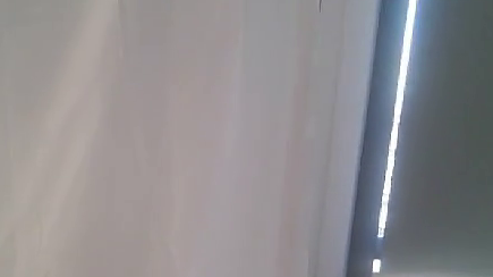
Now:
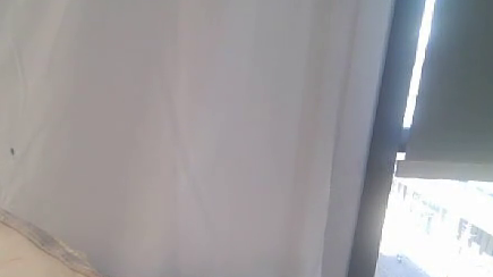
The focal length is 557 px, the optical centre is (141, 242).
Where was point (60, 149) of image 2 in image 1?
out of view
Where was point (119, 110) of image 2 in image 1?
[122, 254]
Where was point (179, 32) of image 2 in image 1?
[173, 193]
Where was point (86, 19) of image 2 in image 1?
[95, 183]
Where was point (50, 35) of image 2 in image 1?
[64, 195]
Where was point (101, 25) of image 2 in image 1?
[107, 187]
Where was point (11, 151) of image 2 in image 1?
out of view
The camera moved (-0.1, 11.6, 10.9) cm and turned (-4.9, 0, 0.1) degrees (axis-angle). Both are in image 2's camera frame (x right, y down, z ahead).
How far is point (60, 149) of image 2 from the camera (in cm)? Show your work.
Same point in image 1: out of view, so can't triangulate
Estimated depth ≈ 73.4 cm
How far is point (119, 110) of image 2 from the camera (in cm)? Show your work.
Same point in image 1: (122, 254)
Lens distortion: small
With the camera's turn undone = (122, 254) rotated by (4.9, 0, -0.1) degrees = (122, 206)
Shift in y = 206 − 110 = 96 px
Pixels from centre = 206 − 242 = -36 px
Depth = (focal length × move down − pixels from centre × move ahead) / shift = (557 × 11.6 − (-36) × 10.9) / 96 = (6461.2 − (-392.4)) / 96 = 6853.6 / 96 = 71.4 cm
